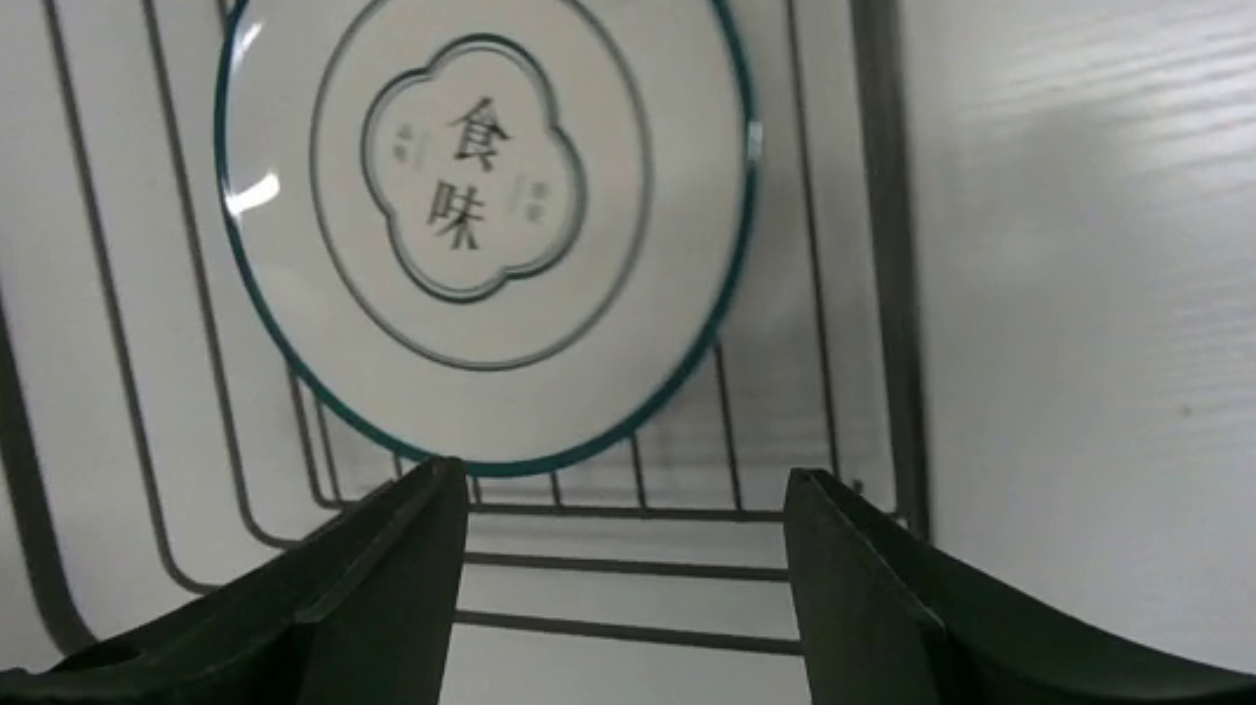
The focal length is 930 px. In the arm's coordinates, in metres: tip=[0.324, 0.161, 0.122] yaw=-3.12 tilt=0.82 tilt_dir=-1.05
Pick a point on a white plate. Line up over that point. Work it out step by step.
White plate: pixel (483, 170)
Going straight down, the gripper lands at: (830, 363)
Offset right in the image ~ -0.112 m
Offset up in the image ~ 0.055 m
Image right, in the arm's axes = (cos(yaw), sin(yaw)) = (cos(-3.12), sin(-3.12)) = (-1.000, -0.022)
Image up, in the arm's axes = (-sin(yaw), cos(yaw)) = (0.022, -1.000)
Move = offset right * image right + offset up * image up = -0.112 * (-1.000, -0.022) + 0.055 * (0.022, -1.000) = (0.113, -0.053) m
Target = tip + move = (0.324, 0.161) + (0.113, -0.053) = (0.437, 0.108) m
Distance to move = sqrt(0.113**2 + (-0.053)**2) = 0.125 m
Lined up already (within 0.02 m)? 0.125 >= 0.02, so no
